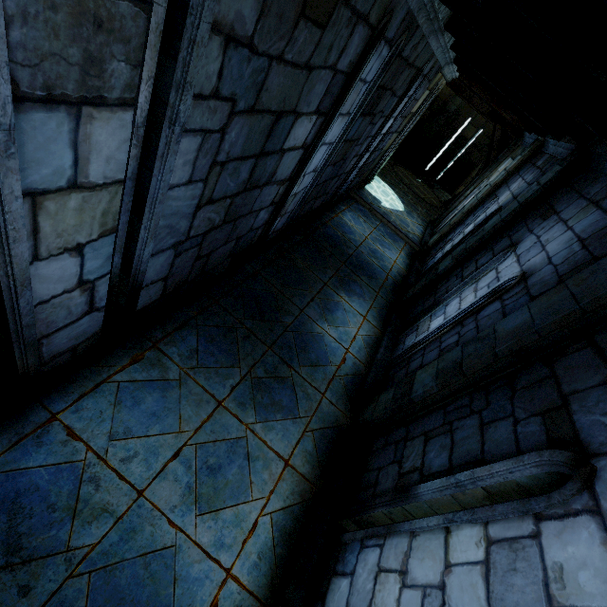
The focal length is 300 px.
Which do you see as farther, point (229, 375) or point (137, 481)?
point (229, 375)

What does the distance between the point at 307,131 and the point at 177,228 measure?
2.06 metres

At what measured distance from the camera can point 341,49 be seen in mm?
3014

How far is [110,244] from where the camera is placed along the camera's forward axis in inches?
89.0

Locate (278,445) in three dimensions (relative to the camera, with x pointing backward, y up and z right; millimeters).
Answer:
(-3652, -1706, -302)

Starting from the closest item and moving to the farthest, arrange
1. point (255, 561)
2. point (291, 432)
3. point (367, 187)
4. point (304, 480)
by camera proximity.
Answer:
point (255, 561), point (304, 480), point (291, 432), point (367, 187)

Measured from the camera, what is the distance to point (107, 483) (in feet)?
8.72

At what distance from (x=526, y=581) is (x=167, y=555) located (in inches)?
103

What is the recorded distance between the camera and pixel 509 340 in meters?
2.77

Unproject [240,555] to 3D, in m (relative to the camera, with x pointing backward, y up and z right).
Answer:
(-2.83, -2.35, -0.59)

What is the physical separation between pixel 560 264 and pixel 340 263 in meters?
4.21

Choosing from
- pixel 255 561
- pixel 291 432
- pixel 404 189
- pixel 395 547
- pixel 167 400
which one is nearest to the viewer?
pixel 395 547

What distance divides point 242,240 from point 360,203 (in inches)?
260

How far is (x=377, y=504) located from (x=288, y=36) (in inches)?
159

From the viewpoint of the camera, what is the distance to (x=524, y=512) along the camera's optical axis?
5.88ft

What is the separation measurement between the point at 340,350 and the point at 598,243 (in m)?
3.49

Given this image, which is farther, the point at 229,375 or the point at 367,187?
the point at 367,187

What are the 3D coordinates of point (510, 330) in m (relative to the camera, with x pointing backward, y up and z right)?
(-2.87, -0.26, 1.96)

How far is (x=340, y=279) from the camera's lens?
6617 millimetres

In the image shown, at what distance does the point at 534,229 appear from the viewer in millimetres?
4441

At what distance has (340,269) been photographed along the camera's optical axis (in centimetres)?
686

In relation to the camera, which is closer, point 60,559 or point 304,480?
point 60,559

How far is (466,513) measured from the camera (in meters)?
2.08
